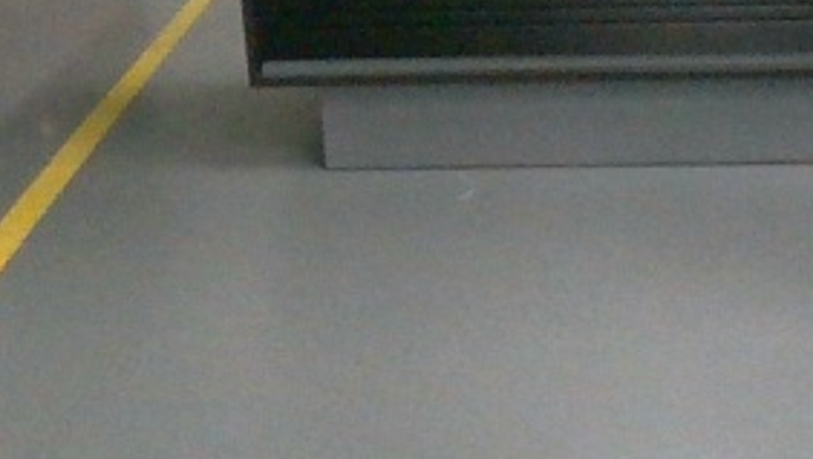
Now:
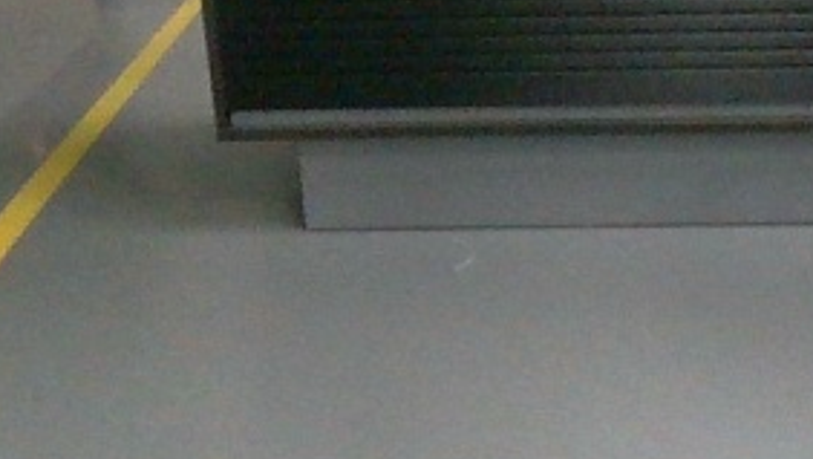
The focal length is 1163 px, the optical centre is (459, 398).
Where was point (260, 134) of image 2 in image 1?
[288, 81]
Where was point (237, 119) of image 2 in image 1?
[267, 68]
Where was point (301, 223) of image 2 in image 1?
[322, 165]
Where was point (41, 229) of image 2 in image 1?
[91, 171]
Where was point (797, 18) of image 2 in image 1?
out of view
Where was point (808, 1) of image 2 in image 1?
out of view
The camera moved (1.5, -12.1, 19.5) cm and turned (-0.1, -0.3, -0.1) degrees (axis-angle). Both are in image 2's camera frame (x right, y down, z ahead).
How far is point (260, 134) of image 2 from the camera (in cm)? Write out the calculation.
In image 1: (288, 81)
Lens distortion: small
Without the rotation = (288, 81) rotated by (0.1, 0.3, 0.1) degrees = (295, 79)
Parallax in y = 79 - 134 = -55 px
Pixels from centre = 79 - 398 = -319 px
Depth = (focal length × move down - pixels from centre × move ahead) / parallax = (1163 × (-12.1) - (-319) × 19.5) / (-55) = (-14072.3 - (-6220.5)) / (-55) = -7851.8 / (-55) = 142.8 cm
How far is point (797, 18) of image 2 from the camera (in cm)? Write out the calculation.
In image 1: out of view, so can't triangulate
Estimated depth ≈ 133.0 cm
